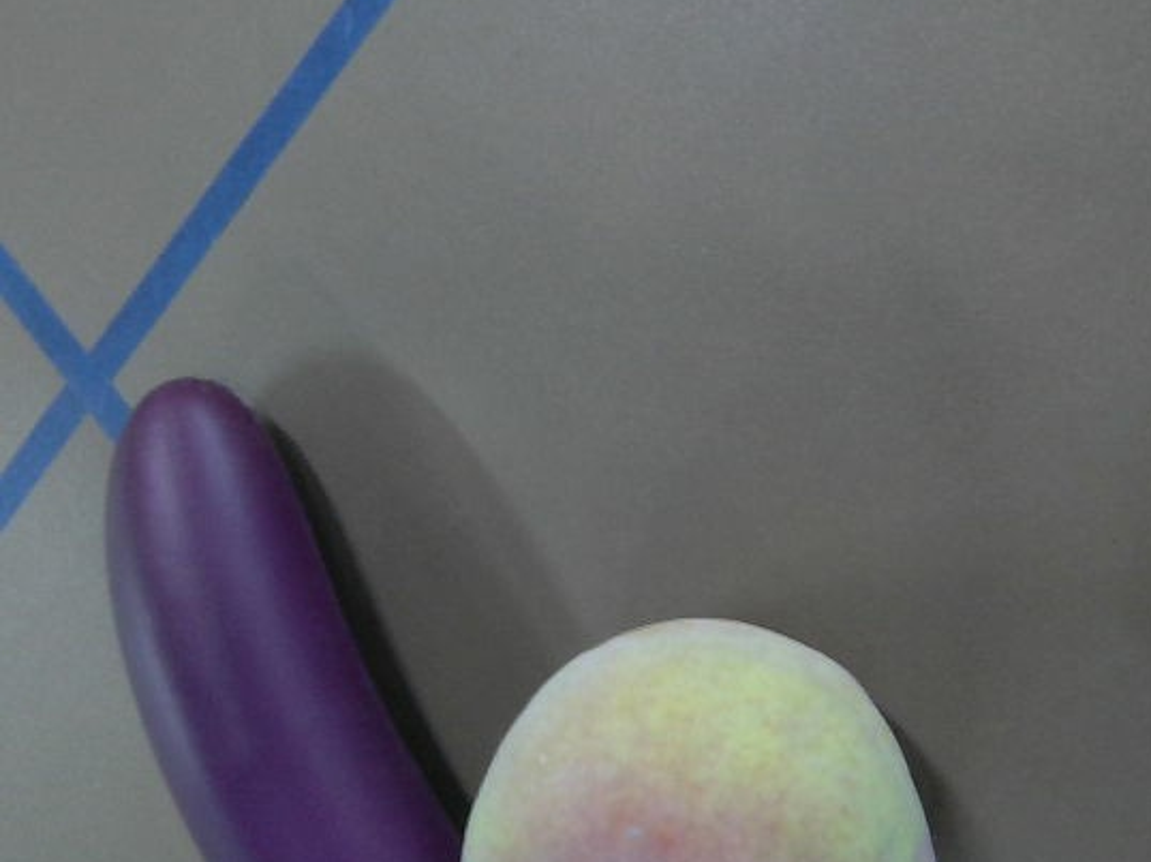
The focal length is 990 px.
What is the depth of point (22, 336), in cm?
24.7
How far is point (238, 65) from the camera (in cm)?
22.4
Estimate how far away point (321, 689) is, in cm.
18.7
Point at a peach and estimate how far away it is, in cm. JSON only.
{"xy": [700, 751], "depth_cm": 13.9}
